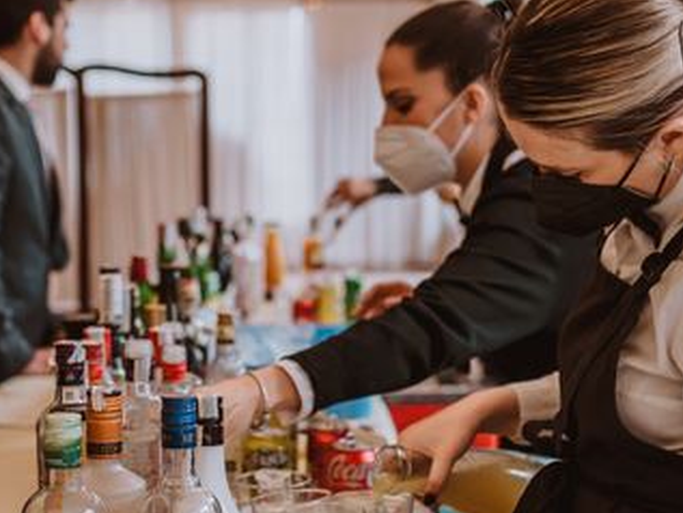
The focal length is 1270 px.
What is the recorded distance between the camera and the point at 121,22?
36.1ft

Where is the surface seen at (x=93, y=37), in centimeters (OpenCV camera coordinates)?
(-214, -189, 1100)

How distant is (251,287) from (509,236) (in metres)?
2.53

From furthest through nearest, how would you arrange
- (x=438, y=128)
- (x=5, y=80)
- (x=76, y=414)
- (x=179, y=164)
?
1. (x=179, y=164)
2. (x=5, y=80)
3. (x=438, y=128)
4. (x=76, y=414)

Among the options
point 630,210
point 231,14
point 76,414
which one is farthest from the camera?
point 231,14

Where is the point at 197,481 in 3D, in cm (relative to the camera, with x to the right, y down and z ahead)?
(-13, 21, 117)

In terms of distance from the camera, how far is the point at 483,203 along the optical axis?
7.09 ft

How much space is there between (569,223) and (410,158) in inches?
39.9

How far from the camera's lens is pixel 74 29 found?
1091 cm

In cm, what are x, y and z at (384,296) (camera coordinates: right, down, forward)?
(11, 11, 336)

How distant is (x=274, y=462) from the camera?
185 cm

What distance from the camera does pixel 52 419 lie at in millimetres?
1088

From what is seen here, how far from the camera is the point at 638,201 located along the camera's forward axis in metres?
1.37

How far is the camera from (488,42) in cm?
236

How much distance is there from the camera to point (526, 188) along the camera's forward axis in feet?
6.93

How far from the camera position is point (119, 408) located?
1.20 m

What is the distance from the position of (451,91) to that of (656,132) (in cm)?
109

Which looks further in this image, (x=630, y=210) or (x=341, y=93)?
(x=341, y=93)

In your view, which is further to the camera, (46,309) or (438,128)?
(46,309)

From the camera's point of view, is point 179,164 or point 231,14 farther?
point 231,14

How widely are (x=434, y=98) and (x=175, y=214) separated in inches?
255

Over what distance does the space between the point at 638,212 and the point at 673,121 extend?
114mm

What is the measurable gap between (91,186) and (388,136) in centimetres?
537
